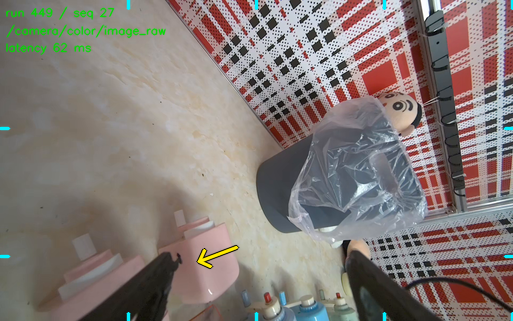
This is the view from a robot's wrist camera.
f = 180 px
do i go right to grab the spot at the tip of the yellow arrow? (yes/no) no
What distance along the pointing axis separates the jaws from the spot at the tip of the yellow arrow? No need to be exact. approximately 6 centimetres
